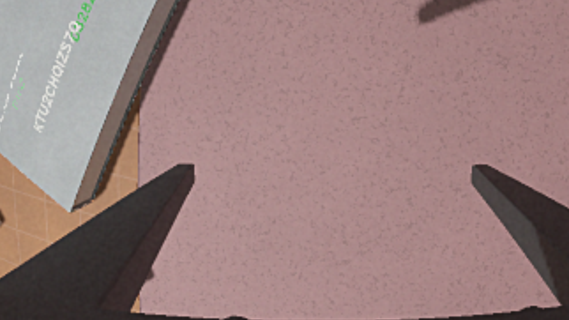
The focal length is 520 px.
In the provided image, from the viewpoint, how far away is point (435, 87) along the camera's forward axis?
235 mm

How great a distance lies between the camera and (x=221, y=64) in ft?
0.86

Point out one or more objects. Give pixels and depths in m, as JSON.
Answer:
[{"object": "book", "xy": [29, 7], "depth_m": 0.263}]

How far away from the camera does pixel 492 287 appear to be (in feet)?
0.82

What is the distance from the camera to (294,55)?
0.824ft

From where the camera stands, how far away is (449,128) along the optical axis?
0.24 m

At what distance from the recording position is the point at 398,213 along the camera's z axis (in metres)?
0.26

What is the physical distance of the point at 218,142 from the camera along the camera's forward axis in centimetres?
27.4

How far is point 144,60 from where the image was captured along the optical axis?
270mm
